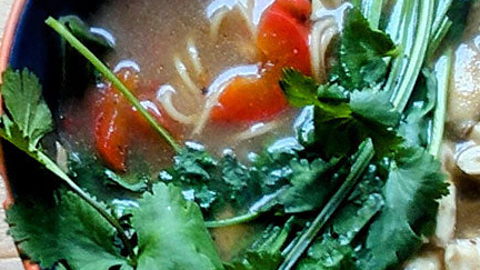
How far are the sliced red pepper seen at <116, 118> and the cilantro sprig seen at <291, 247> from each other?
Somewhere around 6.4 centimeters.
